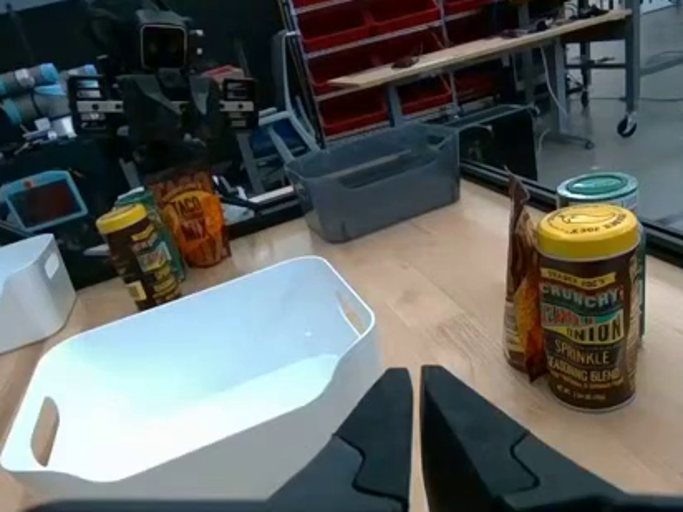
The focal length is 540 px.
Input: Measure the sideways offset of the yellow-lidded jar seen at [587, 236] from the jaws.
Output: Measured left/right from the fingertips, the yellow-lidded jar seen at [587, 236] sits 9.8 centimetres to the right.
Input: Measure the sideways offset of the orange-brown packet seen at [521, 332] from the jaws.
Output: Measured left/right from the fingertips, the orange-brown packet seen at [521, 332] sits 8.6 centimetres to the right.
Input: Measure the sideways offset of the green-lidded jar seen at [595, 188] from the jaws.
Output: Measured left/right from the fingertips, the green-lidded jar seen at [595, 188] sits 12.5 centimetres to the right.
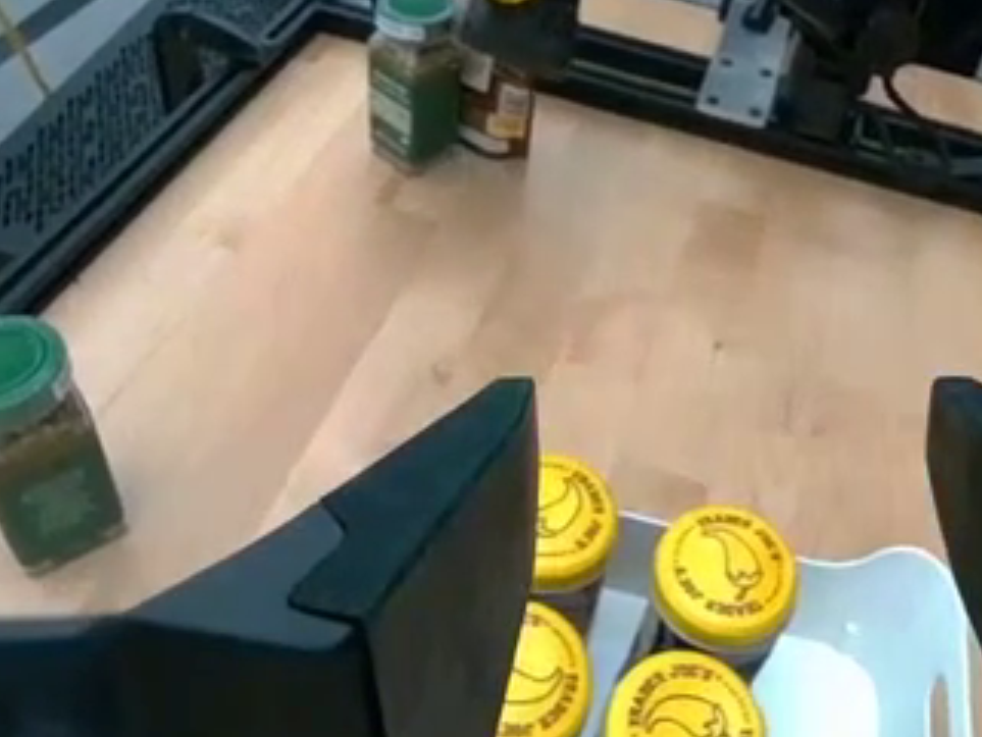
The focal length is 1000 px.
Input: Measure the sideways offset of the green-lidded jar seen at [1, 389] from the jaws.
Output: Measured left/right from the fingertips, the green-lidded jar seen at [1, 389] sits 23.2 centimetres to the left.
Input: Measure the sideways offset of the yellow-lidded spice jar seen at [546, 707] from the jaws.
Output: Measured left/right from the fingertips, the yellow-lidded spice jar seen at [546, 707] sits 3.7 centimetres to the left.
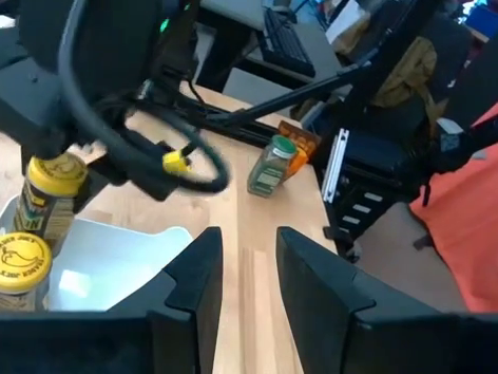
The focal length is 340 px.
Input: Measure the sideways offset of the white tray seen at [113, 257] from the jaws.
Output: Measured left/right from the fingertips, the white tray seen at [113, 257] sits 13.8 centimetres to the left.
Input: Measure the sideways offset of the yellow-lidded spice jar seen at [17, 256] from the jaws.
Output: Measured left/right from the fingertips, the yellow-lidded spice jar seen at [17, 256] sits 16.7 centimetres to the left.
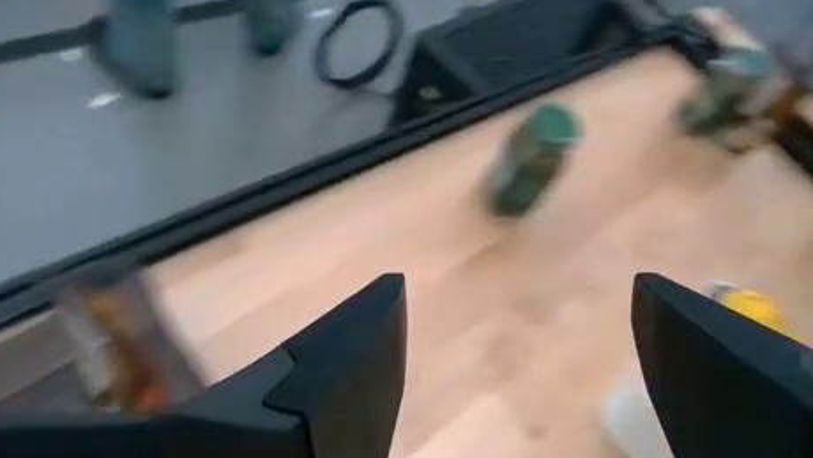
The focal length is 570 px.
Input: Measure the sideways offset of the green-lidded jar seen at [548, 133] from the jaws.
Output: Measured left/right from the fingertips, the green-lidded jar seen at [548, 133] sits 5.3 centimetres to the right.
